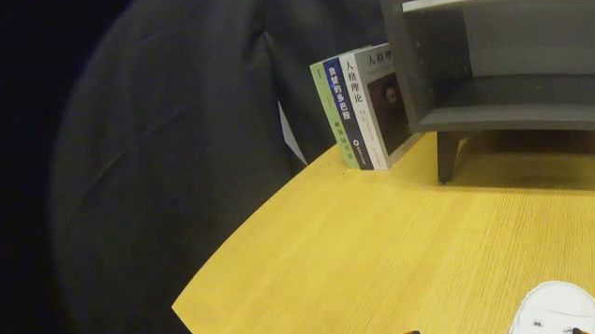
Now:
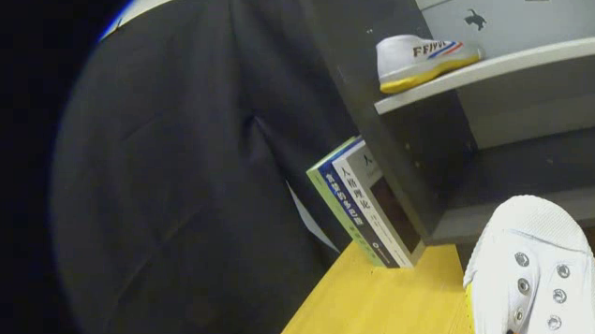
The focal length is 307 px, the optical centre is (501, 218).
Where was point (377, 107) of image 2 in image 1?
[404, 6]
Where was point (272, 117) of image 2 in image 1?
[281, 33]
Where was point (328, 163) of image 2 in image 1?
[335, 58]
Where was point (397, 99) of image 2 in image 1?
[422, 2]
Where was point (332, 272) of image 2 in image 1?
[301, 176]
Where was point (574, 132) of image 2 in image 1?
[564, 75]
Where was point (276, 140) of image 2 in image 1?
[278, 53]
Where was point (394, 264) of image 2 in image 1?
[368, 165]
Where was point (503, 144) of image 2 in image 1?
[496, 76]
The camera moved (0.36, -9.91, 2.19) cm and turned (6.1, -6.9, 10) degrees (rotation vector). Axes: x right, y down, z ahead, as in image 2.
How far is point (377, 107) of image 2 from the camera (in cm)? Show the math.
Same point in image 1: (404, 6)
Lens distortion: too large to triangulate
Estimated depth ≈ 28.2 cm
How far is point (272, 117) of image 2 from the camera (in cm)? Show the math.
Same point in image 1: (281, 33)
Lens distortion: too large to triangulate
Estimated depth ≈ 62.2 cm
